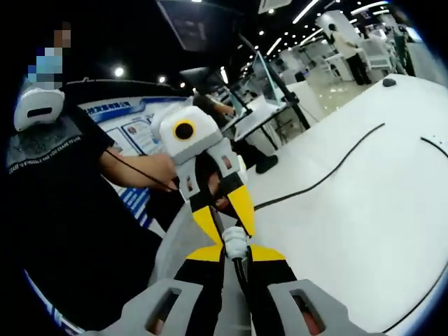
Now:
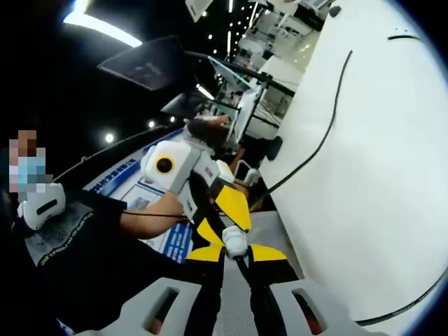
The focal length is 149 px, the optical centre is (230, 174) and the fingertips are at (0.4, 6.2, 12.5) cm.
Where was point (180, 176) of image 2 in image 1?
[191, 150]
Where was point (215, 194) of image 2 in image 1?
[229, 189]
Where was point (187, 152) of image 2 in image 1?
[212, 131]
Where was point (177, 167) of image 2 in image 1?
[194, 140]
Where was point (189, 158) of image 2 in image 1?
[210, 137]
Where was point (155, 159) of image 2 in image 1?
[177, 120]
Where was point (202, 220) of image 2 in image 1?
[202, 208]
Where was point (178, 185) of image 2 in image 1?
[184, 156]
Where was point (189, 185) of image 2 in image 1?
[195, 162]
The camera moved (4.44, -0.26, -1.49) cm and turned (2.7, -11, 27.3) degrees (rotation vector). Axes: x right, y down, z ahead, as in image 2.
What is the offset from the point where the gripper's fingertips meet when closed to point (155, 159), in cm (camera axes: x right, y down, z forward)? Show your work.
In image 1: (177, 120)
Lens distortion: small
Corrected for the turn = (177, 120) rotated by (-2.7, 11, -27.3) degrees = (191, 152)
Disparity in x = 191 - 155 = 36 px
Pixels from centre = 191 - 230 = -39 px
Depth = (focal length * move right - pixels from centre * move ahead) / disparity = (149 * 4.44 - (-39) * (-1.49)) / 36 = (661.56 - 58.11) / 36 = 603.45 / 36 = 16.8 cm
Right of the camera: about -9.4 cm
Down from the camera: about -1.9 cm
From the fingertips = (right, down, depth) - fingertips = (-9.4, -1.9, 16.8) - (0.4, 6.2, 12.5) = (-9.8, -8.1, 4.3) cm
Between the fingers? no
